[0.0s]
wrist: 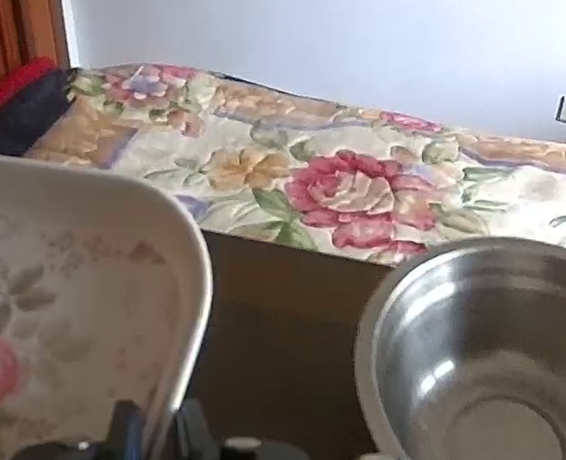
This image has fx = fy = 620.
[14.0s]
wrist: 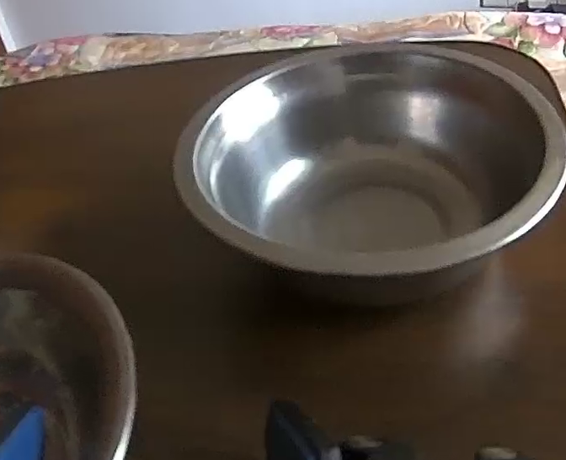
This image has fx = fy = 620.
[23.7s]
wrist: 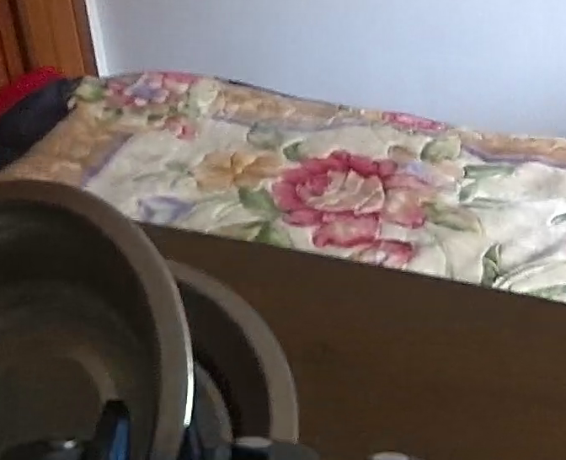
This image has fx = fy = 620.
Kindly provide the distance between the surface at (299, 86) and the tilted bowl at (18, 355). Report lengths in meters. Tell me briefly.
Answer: Close to 1.948 metres.
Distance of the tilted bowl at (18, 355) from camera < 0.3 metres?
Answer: yes
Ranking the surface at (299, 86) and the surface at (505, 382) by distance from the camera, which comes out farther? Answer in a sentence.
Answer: The surface at (299, 86) is deeper.
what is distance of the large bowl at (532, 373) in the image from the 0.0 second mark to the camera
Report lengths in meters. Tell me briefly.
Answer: Estimated at 0.285 metres.
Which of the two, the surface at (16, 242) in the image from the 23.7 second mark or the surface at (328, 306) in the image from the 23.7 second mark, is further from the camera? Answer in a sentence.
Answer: My answer is the surface at (328, 306) in the image from the 23.7 second mark.
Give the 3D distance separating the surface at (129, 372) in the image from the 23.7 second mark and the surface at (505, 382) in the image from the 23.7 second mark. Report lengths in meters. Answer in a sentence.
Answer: I'd say 0.172 metres.
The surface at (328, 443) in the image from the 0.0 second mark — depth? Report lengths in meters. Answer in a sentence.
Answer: Its depth is about 0.268 metres.
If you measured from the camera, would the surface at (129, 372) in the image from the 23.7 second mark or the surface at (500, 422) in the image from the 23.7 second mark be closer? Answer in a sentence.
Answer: Pretty sure it's the surface at (129, 372) in the image from the 23.7 second mark.
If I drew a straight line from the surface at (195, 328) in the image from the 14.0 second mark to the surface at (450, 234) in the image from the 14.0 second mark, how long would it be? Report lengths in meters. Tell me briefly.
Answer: Best guess: 0.087 metres.
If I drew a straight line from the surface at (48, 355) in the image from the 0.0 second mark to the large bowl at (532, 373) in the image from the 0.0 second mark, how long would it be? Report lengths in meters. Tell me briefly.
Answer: Roughly 0.232 metres in a straight line.
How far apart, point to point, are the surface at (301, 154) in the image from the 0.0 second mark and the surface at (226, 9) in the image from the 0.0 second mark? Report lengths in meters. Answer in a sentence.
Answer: It comes to 1.024 metres.
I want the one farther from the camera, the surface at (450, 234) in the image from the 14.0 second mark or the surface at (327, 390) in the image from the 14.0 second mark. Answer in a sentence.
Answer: The surface at (450, 234) in the image from the 14.0 second mark is the farther one.
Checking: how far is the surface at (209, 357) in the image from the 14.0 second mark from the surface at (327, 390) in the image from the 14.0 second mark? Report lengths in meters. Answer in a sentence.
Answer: My estimate is 0.038 metres.
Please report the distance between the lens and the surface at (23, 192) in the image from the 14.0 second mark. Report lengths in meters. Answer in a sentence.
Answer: Its depth is about 0.263 metres.
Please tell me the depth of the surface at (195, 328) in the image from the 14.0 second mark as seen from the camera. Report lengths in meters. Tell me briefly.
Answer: Maybe 0.189 metres.
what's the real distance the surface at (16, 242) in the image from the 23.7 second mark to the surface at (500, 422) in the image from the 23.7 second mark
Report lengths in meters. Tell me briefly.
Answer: Approximately 0.194 metres.
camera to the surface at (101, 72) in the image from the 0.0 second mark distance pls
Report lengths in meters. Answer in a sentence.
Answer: It's 1.259 metres away.
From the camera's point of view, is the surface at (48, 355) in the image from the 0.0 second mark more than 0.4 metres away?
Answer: no
